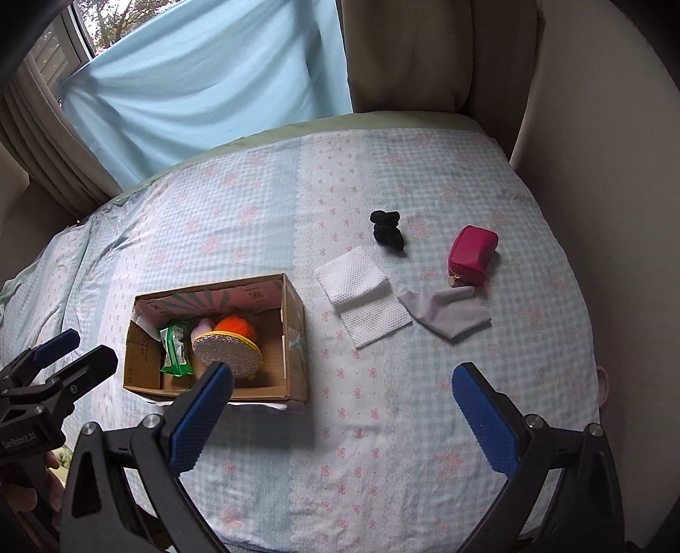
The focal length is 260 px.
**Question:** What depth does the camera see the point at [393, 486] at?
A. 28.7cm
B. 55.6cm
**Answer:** A.

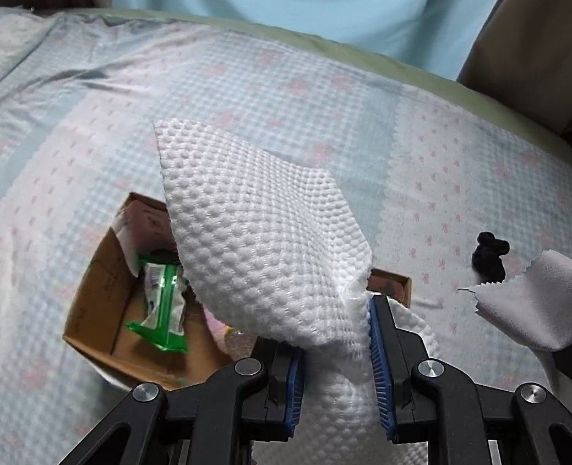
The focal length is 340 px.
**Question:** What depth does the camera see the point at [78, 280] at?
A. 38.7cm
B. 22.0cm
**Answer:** A.

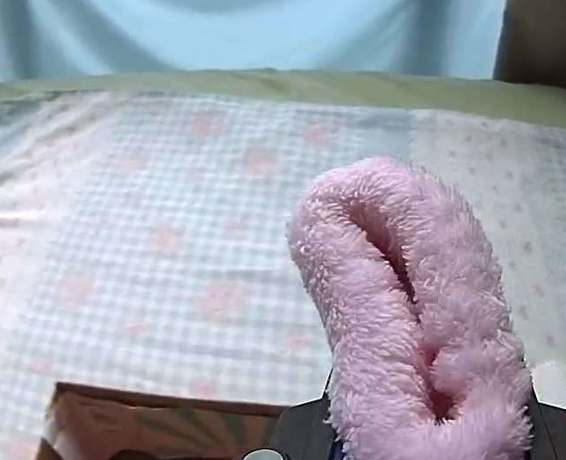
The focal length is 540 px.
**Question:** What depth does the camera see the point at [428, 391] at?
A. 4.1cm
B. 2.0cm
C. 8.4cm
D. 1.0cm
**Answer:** C.

